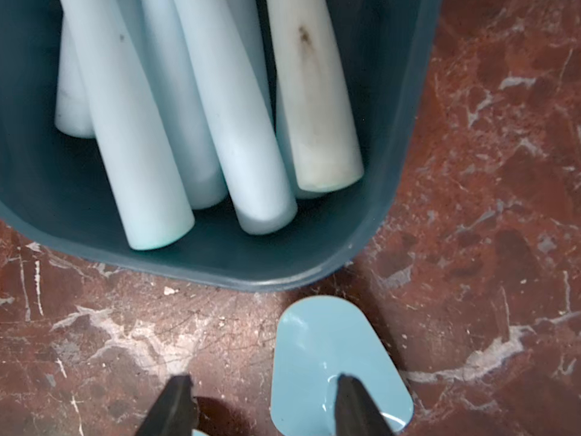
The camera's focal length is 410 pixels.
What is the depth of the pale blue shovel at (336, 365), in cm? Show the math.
Physical size ≈ 6.0 cm
Edges: (273, 372), (391, 360)
Size in the image = √((391 − 273)² + (372 − 360)²) = 119 px
Depth = focal length × physical size ÷ size in the image = 410 × 6.0 ÷ 119 = 20.7 cm
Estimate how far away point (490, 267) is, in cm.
20.1
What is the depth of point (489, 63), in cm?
18.5
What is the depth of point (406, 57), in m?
0.129
